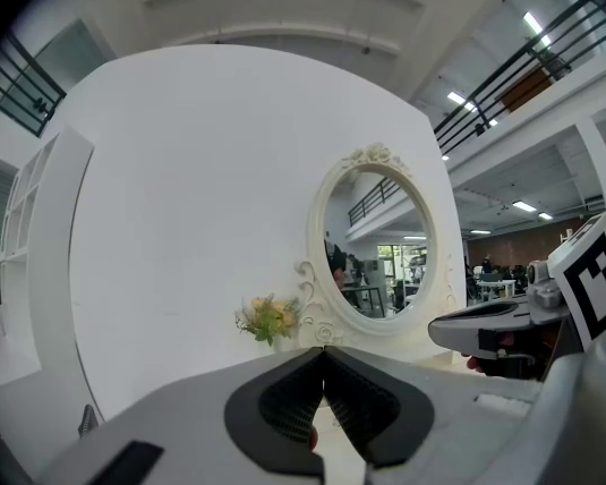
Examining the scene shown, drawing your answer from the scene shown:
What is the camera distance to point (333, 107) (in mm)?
656

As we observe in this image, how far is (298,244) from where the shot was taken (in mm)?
540

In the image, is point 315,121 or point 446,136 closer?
point 315,121

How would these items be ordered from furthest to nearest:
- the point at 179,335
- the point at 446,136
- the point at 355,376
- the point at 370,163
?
the point at 446,136
the point at 370,163
the point at 179,335
the point at 355,376

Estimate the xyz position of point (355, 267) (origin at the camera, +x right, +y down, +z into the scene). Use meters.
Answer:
(0.169, 0.082, 0.534)

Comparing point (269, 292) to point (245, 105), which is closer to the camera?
point (269, 292)

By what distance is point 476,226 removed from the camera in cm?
358.0

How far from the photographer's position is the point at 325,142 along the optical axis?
615mm

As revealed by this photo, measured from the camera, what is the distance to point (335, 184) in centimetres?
55.3

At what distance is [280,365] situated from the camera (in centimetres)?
7.5

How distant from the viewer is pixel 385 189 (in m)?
0.61

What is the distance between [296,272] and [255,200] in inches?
10.62

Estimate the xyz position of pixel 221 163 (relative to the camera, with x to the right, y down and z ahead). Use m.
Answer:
(-0.293, -0.282, 0.572)

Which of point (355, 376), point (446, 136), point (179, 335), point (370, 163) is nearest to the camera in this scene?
point (355, 376)

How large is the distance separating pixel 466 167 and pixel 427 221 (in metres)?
2.89

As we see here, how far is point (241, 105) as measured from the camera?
0.63 m

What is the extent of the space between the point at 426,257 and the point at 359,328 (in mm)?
402

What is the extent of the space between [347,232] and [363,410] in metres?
0.53

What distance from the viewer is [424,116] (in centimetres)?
75.7

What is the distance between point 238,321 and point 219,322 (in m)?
0.09

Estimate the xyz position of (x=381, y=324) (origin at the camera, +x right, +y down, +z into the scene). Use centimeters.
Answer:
(25.1, 26.7, 48.2)

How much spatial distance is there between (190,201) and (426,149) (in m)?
1.07

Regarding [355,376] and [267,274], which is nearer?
[355,376]
